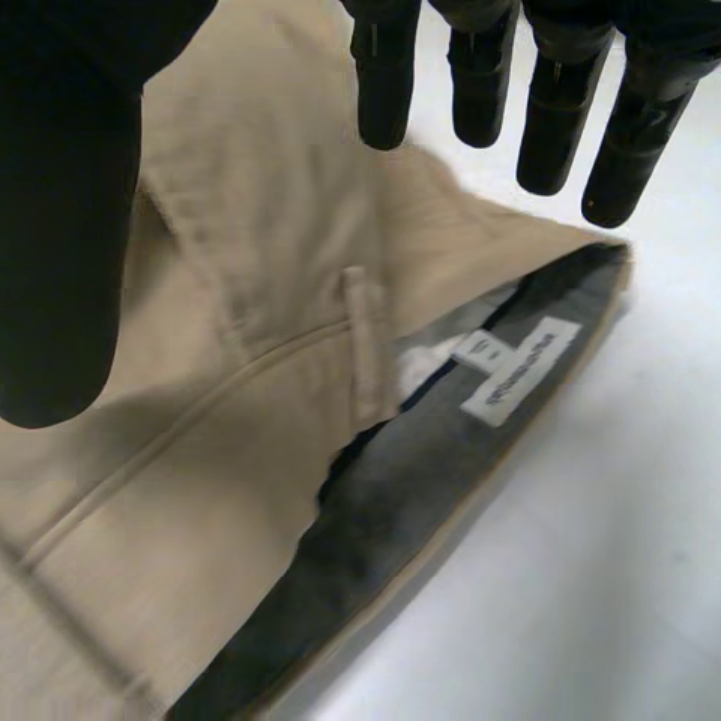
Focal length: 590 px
What's the minimum gripper opening that fits around the white label at (x=530, y=364), in millimetres? -> 16mm
